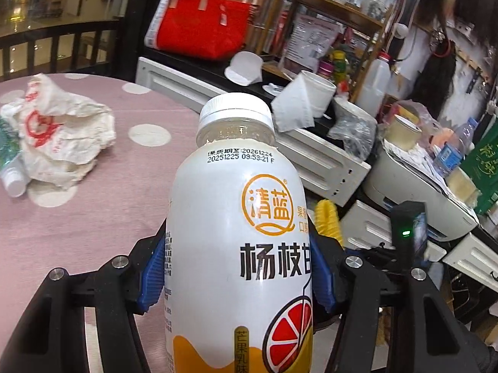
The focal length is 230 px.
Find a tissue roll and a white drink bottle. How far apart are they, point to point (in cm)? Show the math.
Tissue roll: at (305, 100), depth ≈ 53.7 cm
White drink bottle: at (238, 244), depth ≈ 7.6 cm
Gap in the image plane ≈ 23.1 cm
Depth gap = 53.7 - 7.6 = 46.1 cm
Distance = sqrt(gap in the image plane^2 + depth gap^2) = sqrt(23.1^2 + 46.1^2) = 51.6 cm
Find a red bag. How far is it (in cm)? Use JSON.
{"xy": [204, 19], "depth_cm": 58.9}
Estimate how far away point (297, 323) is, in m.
0.068
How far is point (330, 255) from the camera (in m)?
0.082
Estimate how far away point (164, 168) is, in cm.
31.2
